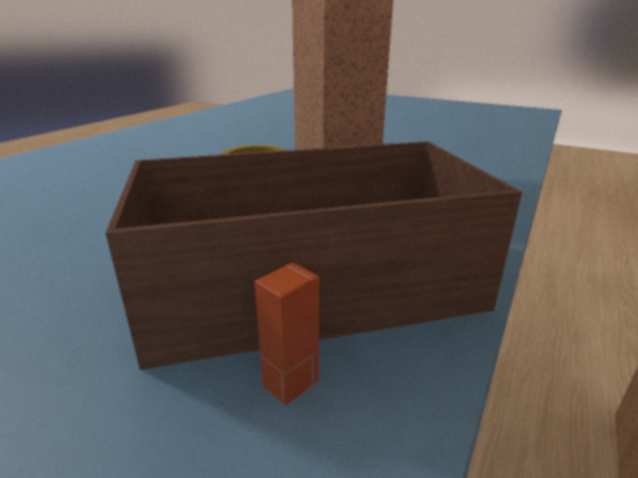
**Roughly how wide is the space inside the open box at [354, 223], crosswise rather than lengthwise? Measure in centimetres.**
~12.8 cm

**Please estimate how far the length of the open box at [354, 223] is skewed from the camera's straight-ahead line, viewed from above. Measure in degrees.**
~76°

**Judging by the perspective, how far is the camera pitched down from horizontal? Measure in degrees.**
~27°

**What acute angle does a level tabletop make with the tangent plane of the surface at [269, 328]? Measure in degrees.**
~90°

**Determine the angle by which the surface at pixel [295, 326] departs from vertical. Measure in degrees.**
~0°

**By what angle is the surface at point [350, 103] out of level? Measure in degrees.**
~90°

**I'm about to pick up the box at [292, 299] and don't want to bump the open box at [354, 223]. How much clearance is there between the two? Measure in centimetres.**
~2.0 cm

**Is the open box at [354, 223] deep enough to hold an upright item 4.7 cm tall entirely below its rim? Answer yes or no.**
yes

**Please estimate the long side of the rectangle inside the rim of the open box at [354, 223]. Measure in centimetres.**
~25.2 cm

